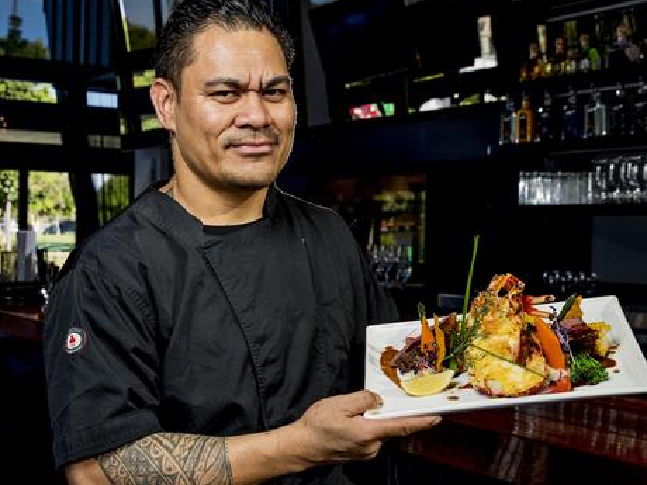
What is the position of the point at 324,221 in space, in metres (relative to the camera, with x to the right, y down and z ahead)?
(0.00, -0.04, 1.75)

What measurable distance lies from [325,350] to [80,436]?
454 millimetres

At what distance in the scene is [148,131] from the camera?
9.51m

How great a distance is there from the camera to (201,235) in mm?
1559

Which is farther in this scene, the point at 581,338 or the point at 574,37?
the point at 574,37

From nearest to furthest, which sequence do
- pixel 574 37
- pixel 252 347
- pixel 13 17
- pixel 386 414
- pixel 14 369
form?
pixel 386 414, pixel 252 347, pixel 574 37, pixel 14 369, pixel 13 17

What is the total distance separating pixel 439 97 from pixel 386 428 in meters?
5.28

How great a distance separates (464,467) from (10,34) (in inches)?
402

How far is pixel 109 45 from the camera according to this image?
35.8ft

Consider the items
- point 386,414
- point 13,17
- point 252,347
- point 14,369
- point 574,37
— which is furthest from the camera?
point 13,17

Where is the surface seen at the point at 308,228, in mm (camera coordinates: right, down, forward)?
(-27, -26, 1716)

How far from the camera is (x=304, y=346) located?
5.17 ft

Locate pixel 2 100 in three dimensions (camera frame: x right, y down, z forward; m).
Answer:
(-3.77, -1.67, 10.71)

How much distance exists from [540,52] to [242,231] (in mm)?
4032

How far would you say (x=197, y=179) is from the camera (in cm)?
157

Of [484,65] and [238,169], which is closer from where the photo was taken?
[238,169]

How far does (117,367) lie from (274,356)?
0.27 metres

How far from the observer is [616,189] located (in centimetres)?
480

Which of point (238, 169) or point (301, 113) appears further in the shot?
point (301, 113)

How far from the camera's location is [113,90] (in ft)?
37.3

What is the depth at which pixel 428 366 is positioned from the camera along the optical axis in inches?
59.6

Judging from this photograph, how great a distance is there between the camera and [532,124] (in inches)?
207

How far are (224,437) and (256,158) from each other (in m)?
0.44
